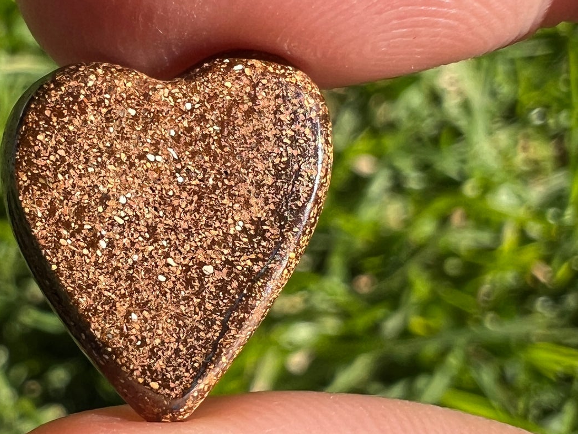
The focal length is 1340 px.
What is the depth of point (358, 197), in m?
0.08
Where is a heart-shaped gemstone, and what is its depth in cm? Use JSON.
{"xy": [165, 213], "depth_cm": 5.7}
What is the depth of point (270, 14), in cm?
6.4
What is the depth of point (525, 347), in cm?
7.6
